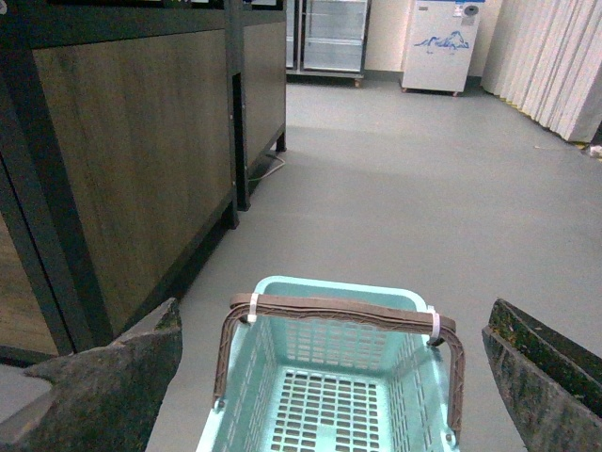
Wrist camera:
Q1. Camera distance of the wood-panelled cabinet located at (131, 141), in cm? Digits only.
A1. 59.9

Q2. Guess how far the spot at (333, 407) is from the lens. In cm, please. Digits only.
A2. 65.4

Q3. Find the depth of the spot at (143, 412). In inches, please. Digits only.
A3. 3.1

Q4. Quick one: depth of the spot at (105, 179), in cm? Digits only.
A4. 54.6

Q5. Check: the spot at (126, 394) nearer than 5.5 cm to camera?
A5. No

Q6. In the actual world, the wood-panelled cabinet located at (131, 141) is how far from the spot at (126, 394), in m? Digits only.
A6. 0.602

